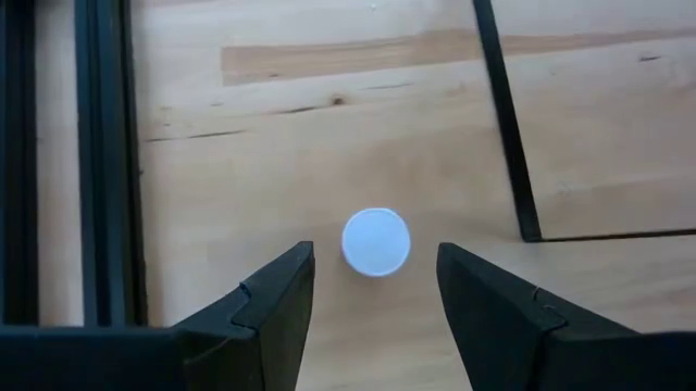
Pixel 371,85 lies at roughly 8.2 in from the camera.
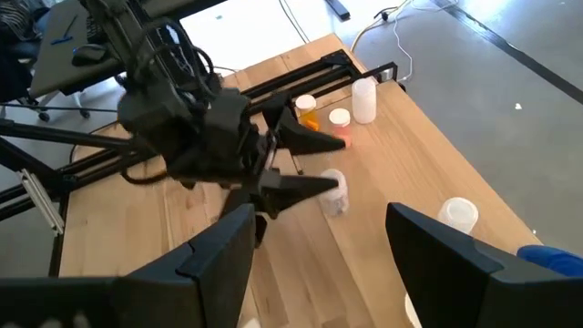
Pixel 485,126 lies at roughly 61.9 in from the camera.
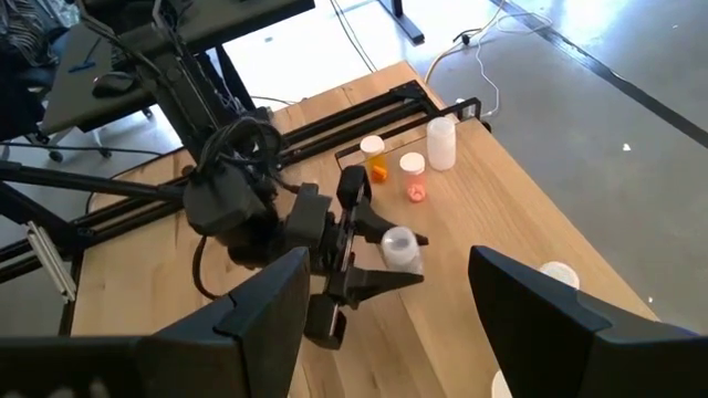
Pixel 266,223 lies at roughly 14.5 in from the camera.
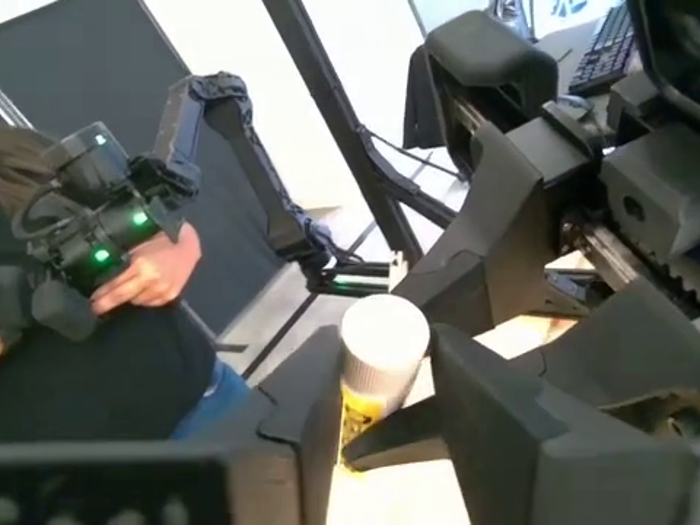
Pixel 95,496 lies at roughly 1.4 in from the camera.
